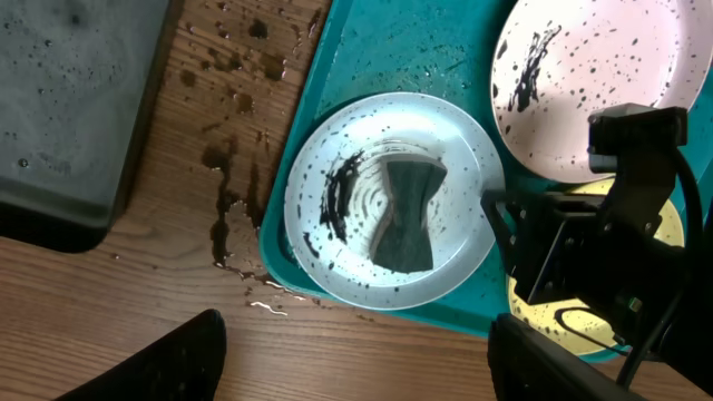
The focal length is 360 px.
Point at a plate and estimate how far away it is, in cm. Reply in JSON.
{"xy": [402, 123], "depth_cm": 29.5}
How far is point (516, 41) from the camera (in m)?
0.28
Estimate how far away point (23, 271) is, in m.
0.29
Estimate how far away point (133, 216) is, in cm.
28.7
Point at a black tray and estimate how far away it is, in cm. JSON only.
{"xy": [85, 48], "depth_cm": 24.8}
